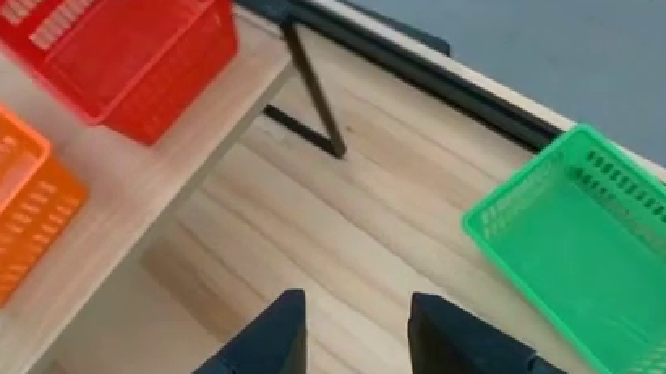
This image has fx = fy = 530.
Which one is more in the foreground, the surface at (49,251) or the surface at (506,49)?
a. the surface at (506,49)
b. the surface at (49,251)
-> b. the surface at (49,251)
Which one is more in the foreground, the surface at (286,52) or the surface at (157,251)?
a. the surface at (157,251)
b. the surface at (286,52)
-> b. the surface at (286,52)
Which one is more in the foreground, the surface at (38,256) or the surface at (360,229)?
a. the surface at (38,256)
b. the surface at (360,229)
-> a. the surface at (38,256)
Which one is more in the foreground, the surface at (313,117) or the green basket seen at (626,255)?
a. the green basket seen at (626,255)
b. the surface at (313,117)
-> a. the green basket seen at (626,255)
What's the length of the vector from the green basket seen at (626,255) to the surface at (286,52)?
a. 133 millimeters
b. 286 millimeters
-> b. 286 millimeters
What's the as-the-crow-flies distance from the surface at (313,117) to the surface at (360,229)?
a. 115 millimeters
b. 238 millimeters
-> a. 115 millimeters
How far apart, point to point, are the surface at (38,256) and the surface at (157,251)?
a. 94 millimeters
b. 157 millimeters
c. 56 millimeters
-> b. 157 millimeters
